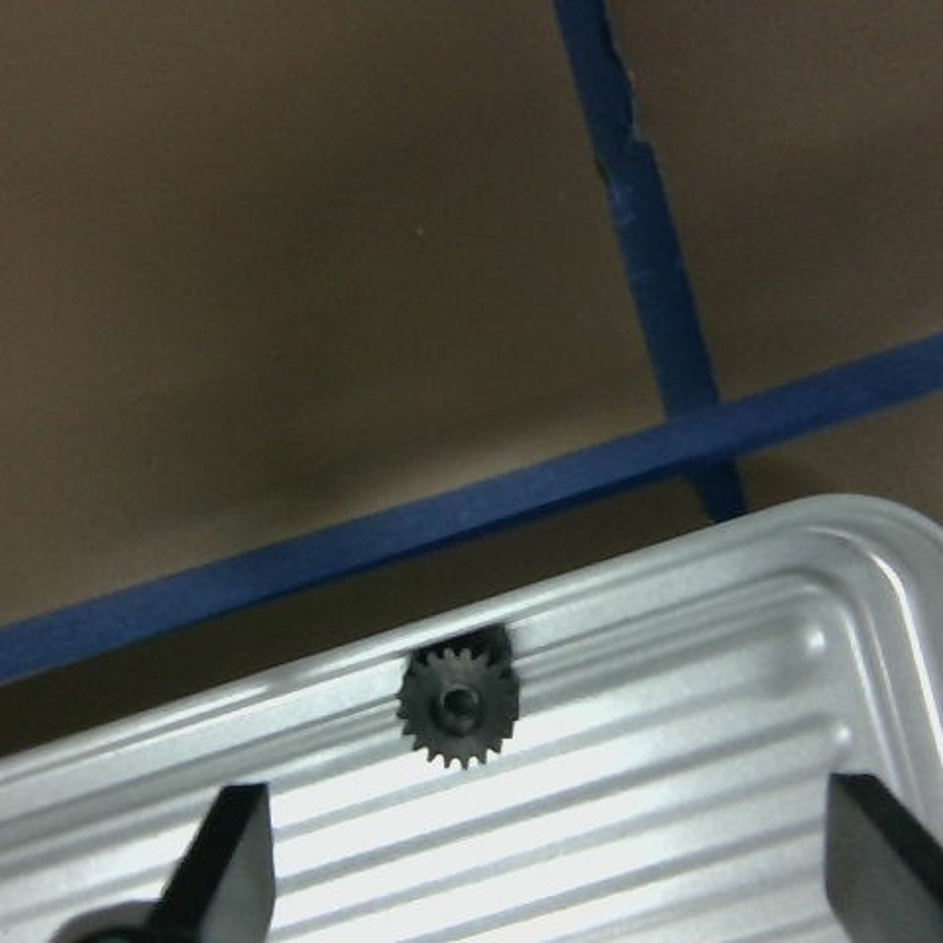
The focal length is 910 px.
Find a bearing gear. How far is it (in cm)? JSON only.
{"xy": [460, 698], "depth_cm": 16.1}
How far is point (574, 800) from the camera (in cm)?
17.3
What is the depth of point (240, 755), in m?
0.172
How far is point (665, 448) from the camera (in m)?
0.166
